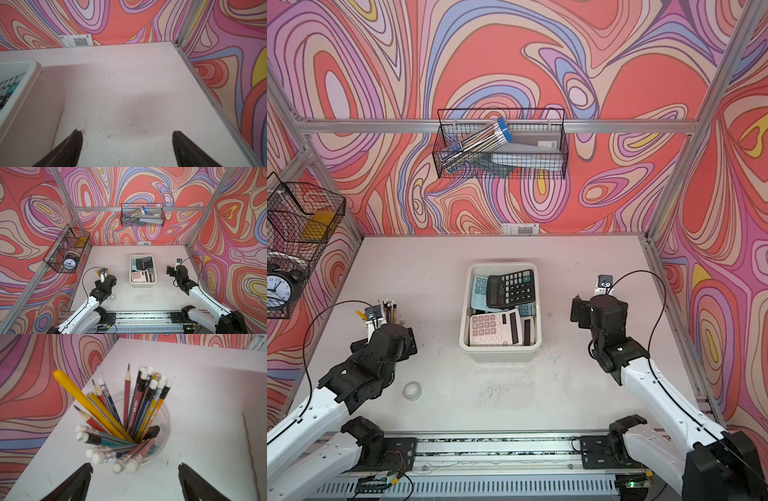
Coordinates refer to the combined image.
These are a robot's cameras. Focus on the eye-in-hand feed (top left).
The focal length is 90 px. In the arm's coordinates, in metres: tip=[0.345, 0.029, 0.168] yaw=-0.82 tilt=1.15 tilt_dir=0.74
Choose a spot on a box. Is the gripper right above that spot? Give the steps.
Box: at (34, 67)
Going straight down, the gripper lands at: (126, 152)
Offset right in the image ≈ -0.173 m
Offset up in the image ≈ 0.104 m
Image right, in the arm's axes = (cos(yaw), sin(yaw)) = (cos(-0.82), sin(-0.82)) = (0.682, -0.731)
Image up, in the arm's axes = (-sin(yaw), cos(yaw)) = (0.731, 0.682)
Move = offset right · image right + offset up · image up = -0.173 · (0.682, -0.731) + 0.104 · (0.731, 0.682) = (-0.042, 0.197) m
Goal = tip + move = (0.345, 0.029) + (-0.042, 0.197) = (0.303, 0.226) m
Length of the move = √((-0.042)² + 0.197²) = 0.201 m
Lined up (within 0.02 m)? 0.201 ≥ 0.02, so no
